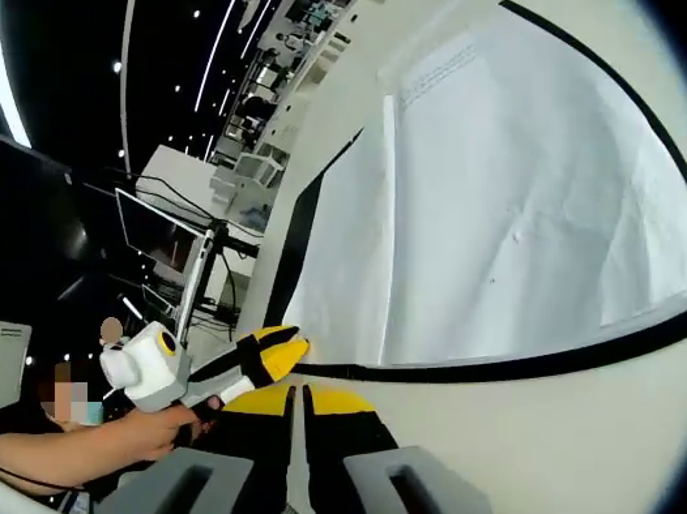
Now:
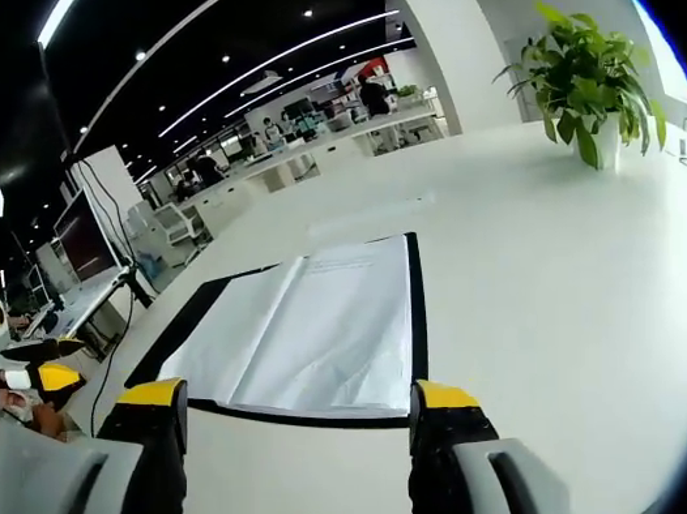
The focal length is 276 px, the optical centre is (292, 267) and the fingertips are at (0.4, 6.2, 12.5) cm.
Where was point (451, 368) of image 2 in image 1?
out of view
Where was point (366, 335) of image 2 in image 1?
[576, 132]
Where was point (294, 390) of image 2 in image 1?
[500, 308]
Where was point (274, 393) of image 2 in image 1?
[463, 327]
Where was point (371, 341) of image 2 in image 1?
[595, 138]
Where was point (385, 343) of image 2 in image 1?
[623, 134]
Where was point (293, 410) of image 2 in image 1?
[513, 352]
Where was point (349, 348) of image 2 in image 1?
[564, 173]
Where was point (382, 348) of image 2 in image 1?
[627, 148]
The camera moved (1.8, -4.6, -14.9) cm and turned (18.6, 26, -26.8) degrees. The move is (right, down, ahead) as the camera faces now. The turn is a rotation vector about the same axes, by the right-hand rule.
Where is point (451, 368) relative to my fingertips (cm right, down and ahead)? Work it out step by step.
Same point in image 1: out of view, so can't triangulate
Depth by eye ≈ 20.3 cm
Right of the camera ≈ 14.1 cm
Down from the camera ≈ 9.0 cm
From the fingertips = (right, down, depth) - fingertips = (14.1, 9.0, 20.3) - (0.4, 6.2, 12.5) = (13.7, 2.8, 7.8) cm
Between the fingers? no
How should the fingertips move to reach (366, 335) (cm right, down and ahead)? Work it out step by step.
Same point in image 1: (576, 132)
Lens distortion: too large to triangulate
Depth by eye ≈ 27.1 cm
Right of the camera ≈ 7.6 cm
Down from the camera ≈ 7.1 cm
From the fingertips = (right, down, depth) - fingertips = (7.6, 7.1, 27.1) - (0.4, 6.2, 12.5) = (7.2, 0.9, 14.6) cm
Between the fingers? no
